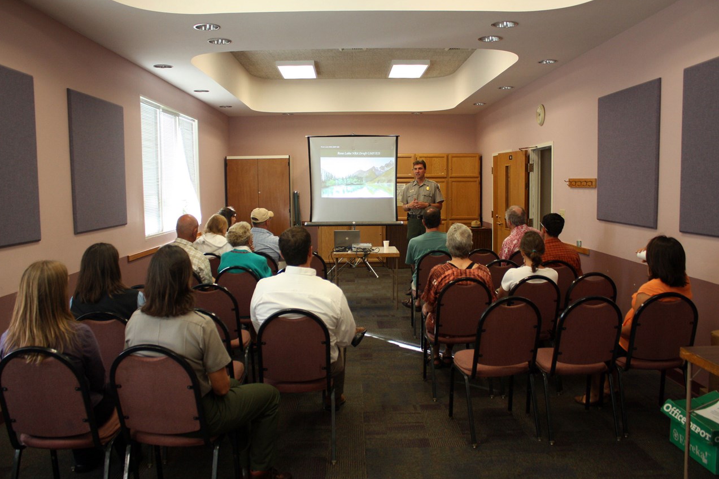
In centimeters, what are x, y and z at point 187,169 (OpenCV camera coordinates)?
(-260, -106, 769)

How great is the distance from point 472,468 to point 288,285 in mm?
1366

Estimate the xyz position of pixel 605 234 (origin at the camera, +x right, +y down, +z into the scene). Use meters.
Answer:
(2.50, -0.05, 5.14)

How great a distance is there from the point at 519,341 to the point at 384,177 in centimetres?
556

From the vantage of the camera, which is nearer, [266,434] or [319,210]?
[266,434]

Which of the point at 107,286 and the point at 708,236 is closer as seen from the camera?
the point at 107,286

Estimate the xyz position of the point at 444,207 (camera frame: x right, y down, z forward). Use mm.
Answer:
(1657, -619, 9866)

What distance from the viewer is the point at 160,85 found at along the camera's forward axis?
6526 millimetres

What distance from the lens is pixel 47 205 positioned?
399 cm

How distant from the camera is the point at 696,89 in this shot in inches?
143

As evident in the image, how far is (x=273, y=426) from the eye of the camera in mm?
2423

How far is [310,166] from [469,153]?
3.52 metres

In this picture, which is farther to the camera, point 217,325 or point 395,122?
point 395,122

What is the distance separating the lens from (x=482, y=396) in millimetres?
3571

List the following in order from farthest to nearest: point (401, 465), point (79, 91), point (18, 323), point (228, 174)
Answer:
point (228, 174) > point (79, 91) > point (401, 465) > point (18, 323)

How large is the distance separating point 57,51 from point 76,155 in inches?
33.3

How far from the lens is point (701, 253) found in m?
3.67

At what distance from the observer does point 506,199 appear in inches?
321

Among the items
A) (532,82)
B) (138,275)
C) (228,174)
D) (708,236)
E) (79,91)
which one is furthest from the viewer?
(228,174)

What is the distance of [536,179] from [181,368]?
6.22 meters

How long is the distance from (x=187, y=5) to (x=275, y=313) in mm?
2845

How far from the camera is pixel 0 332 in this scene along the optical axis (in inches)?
136

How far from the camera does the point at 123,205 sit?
5328 mm
